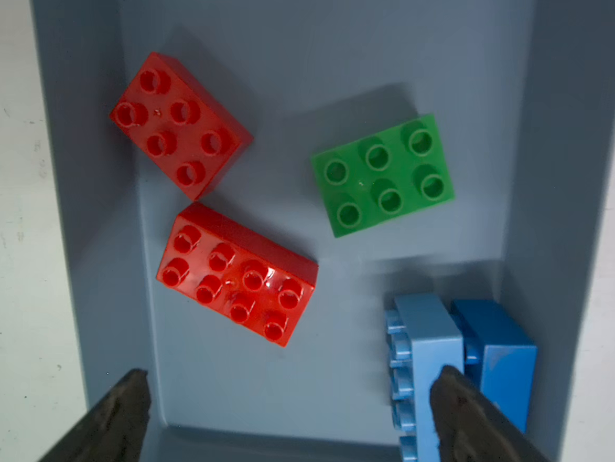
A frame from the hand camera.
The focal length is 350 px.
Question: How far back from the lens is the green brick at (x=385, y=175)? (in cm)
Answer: Looks like 13.2 centimeters.

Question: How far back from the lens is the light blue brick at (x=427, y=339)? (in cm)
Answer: Looks like 13.3 centimeters.

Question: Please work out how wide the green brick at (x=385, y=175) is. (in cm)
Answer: 3.0 centimeters wide.

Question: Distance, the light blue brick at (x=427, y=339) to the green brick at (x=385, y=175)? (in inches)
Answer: 2.4 inches

